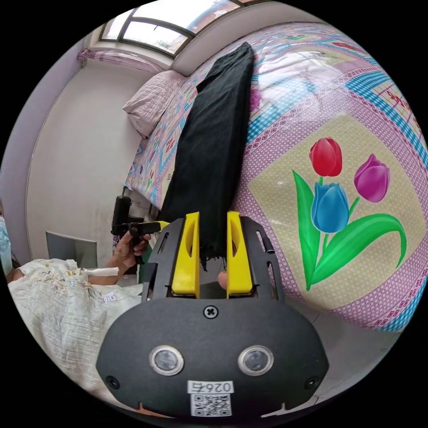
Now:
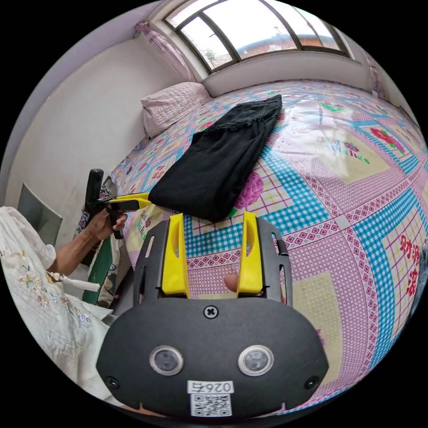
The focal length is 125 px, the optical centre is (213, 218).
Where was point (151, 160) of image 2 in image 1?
[157, 147]
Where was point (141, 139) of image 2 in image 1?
[139, 141]
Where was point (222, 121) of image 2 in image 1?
[206, 83]
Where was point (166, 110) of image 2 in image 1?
[151, 105]
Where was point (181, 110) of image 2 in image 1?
[164, 99]
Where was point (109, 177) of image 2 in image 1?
[125, 187]
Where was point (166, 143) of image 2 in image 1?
[165, 127]
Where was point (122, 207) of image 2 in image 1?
moved
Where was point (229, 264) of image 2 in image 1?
[265, 144]
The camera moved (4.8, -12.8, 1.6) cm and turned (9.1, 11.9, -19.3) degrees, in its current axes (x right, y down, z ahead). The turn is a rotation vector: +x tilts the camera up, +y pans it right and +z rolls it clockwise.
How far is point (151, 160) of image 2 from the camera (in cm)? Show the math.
Same point in image 1: (157, 147)
Lens distortion: too large to triangulate
Estimated depth ≈ 76.8 cm
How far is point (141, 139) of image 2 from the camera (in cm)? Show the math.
Same point in image 1: (139, 141)
Lens distortion: too large to triangulate
Estimated depth ≈ 170.4 cm
